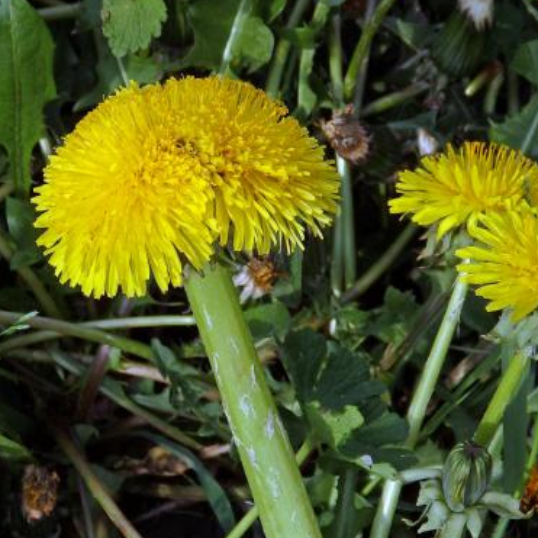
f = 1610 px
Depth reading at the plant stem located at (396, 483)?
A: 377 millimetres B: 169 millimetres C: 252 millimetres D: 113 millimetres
A

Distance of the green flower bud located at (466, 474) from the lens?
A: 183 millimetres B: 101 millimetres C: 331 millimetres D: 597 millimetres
C

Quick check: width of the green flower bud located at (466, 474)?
10 millimetres

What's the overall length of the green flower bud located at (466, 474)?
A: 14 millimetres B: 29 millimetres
A

